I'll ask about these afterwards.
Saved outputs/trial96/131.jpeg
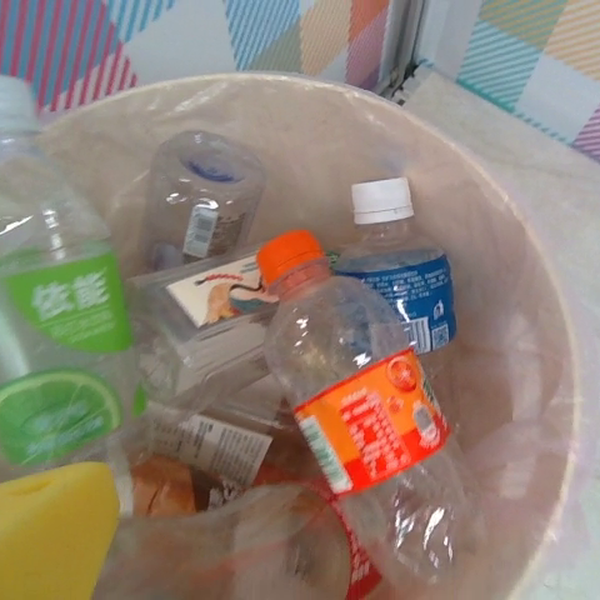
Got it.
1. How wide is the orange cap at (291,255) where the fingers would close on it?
16 mm
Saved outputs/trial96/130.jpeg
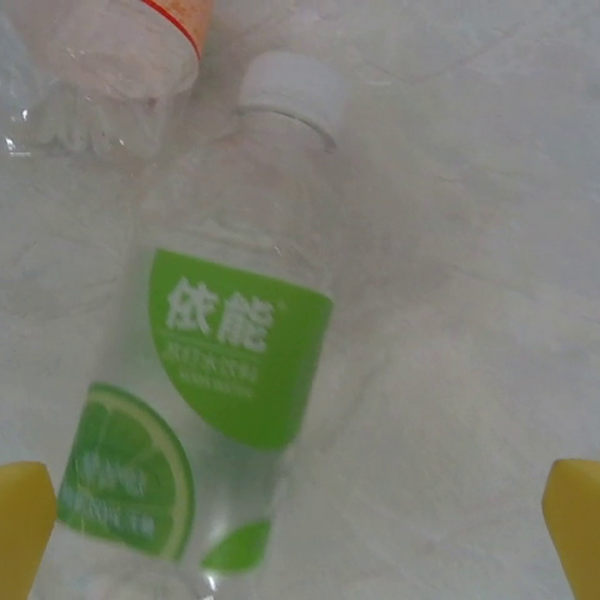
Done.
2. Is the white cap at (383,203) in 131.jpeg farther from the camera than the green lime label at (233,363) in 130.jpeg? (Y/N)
Y
